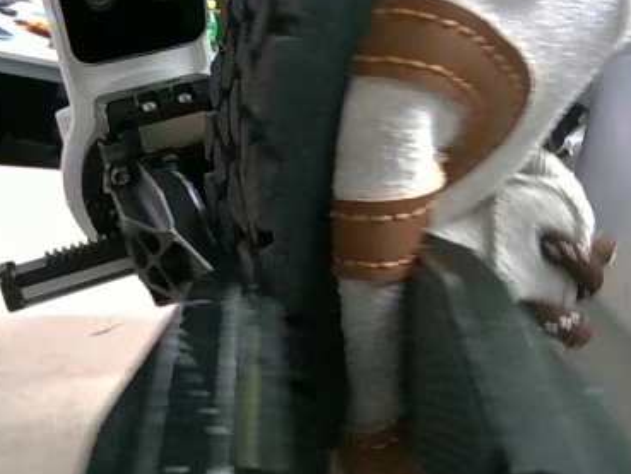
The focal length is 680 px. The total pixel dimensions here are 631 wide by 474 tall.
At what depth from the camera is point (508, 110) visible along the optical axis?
0.082 meters

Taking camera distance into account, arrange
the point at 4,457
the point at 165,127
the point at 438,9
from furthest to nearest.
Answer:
the point at 4,457 → the point at 165,127 → the point at 438,9

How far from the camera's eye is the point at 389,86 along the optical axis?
2.99 inches

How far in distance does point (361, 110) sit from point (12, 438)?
0.327m

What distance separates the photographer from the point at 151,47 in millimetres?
189

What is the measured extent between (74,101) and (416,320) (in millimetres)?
143

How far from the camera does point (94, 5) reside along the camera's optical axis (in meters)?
0.174

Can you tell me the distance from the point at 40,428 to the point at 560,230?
1.047ft

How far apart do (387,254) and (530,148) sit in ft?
0.082

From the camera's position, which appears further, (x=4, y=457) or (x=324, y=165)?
(x=4, y=457)

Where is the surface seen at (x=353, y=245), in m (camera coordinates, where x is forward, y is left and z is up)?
(0.080, -0.004, -0.001)

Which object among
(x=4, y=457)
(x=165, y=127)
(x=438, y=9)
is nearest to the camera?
(x=438, y=9)

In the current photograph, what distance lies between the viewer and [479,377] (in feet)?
0.215

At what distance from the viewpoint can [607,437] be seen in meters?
0.063

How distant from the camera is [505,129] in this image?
84 mm

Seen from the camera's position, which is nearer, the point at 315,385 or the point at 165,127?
the point at 315,385

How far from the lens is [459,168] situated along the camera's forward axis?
0.285 ft

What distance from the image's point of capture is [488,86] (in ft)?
0.258

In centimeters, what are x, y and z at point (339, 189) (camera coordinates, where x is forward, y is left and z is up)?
(7.9, -0.3, 0.6)

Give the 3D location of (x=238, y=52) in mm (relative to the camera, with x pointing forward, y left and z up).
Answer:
(84, 10, 24)

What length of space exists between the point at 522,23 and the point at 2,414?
0.352 meters

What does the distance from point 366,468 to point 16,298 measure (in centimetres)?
12.8

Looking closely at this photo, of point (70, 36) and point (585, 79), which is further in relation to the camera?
point (70, 36)
